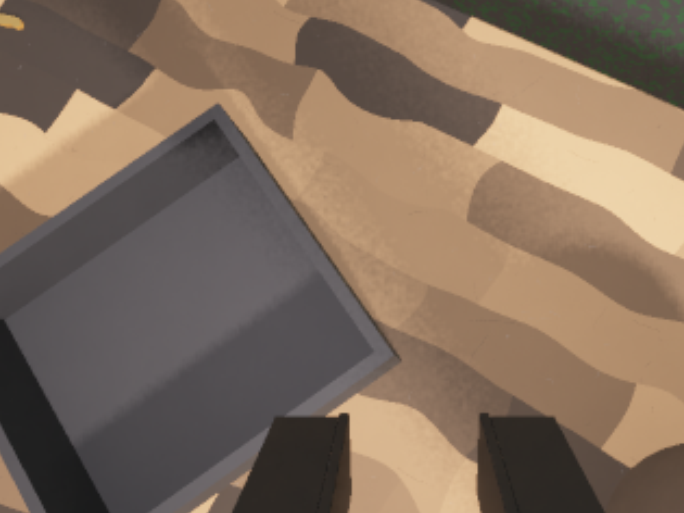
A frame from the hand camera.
Looking at this photo, is the tray at column 155, row 342 farther from the camera than pixel column 31, row 35? (Y/N)
Answer:
N
Estimate how far the tray at column 155, row 342 lies from pixel column 276, row 246 in the physical scene.
Answer:
7 cm
In the actual world, pixel column 459, row 355 is how far from pixel column 339, row 205?
Answer:
9 cm
Please report the distance between the lens and pixel column 276, row 246.
Answer:
29 cm
